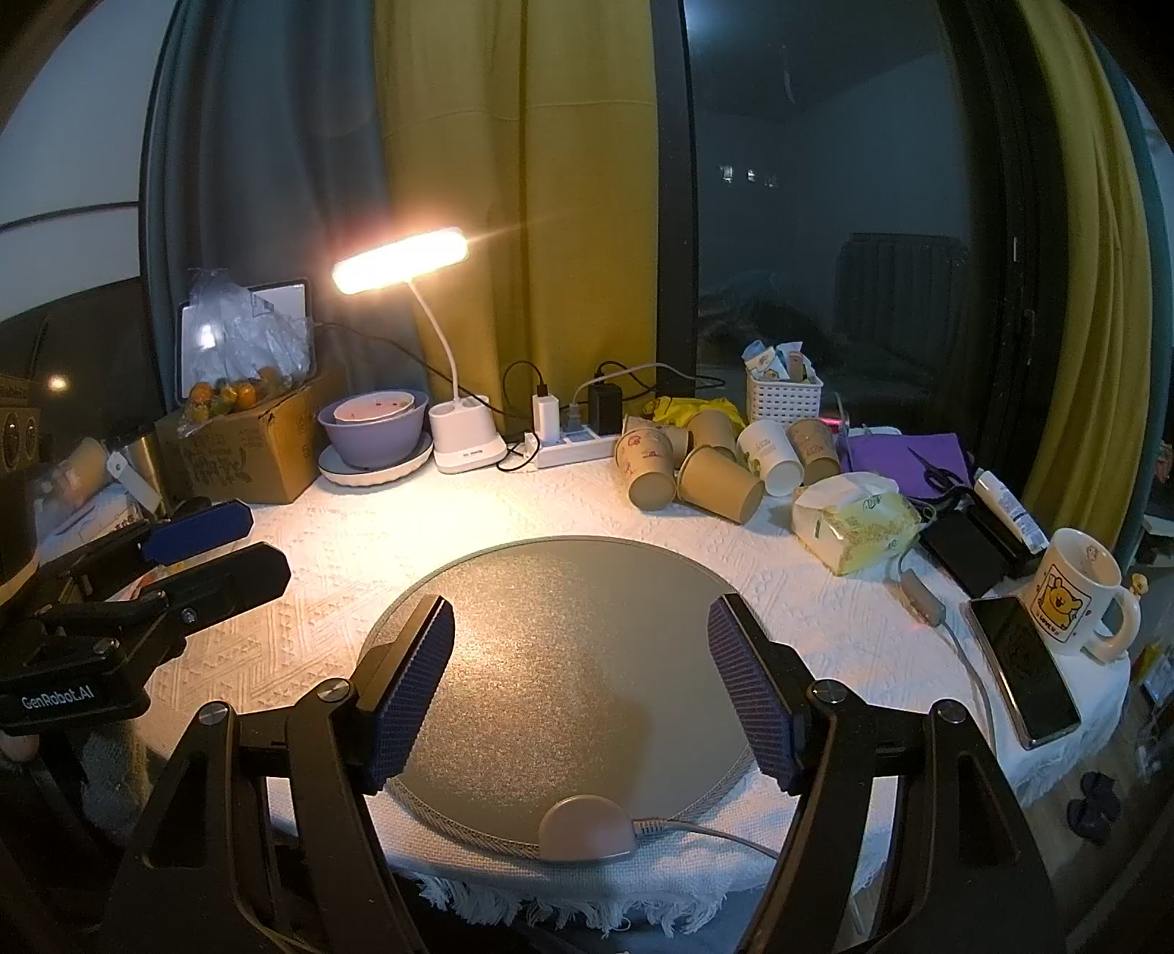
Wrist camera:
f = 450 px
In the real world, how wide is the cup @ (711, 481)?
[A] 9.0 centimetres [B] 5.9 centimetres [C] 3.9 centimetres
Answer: [B] 5.9 centimetres
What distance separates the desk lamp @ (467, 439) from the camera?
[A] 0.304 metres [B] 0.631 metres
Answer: [B] 0.631 metres
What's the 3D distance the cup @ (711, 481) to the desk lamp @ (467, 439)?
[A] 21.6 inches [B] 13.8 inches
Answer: [B] 13.8 inches
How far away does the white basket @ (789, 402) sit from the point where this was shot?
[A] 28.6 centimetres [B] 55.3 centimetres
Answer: [B] 55.3 centimetres
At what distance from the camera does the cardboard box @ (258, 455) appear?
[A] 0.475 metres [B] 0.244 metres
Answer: [A] 0.475 metres
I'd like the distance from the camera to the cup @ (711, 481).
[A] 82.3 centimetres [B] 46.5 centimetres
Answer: [B] 46.5 centimetres
